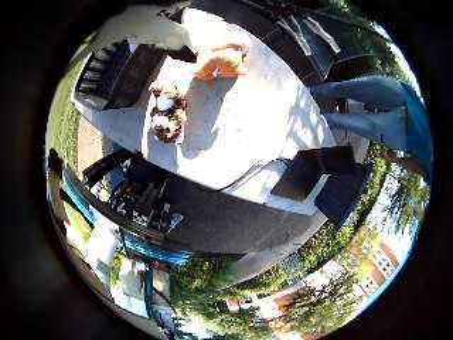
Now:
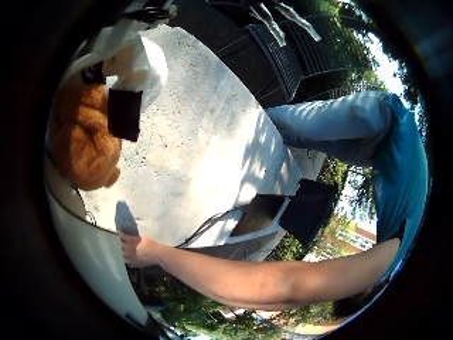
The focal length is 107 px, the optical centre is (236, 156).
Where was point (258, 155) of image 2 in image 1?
[299, 116]
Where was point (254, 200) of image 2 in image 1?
[295, 158]
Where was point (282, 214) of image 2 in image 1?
[318, 194]
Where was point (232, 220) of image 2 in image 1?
[276, 173]
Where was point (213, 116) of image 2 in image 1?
[266, 79]
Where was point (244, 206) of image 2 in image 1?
[287, 160]
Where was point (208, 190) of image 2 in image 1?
[261, 133]
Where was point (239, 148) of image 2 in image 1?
[285, 104]
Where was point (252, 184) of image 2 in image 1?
[295, 141]
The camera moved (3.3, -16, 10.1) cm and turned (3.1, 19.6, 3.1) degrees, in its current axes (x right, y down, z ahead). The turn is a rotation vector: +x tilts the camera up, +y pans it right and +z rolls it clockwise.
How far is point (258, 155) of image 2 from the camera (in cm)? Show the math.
In image 1: (299, 116)
Lens distortion: too large to triangulate
Estimated depth ≈ 38.6 cm
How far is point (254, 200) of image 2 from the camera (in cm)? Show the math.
In image 1: (295, 158)
Lens distortion: too large to triangulate
Estimated depth ≈ 42.1 cm
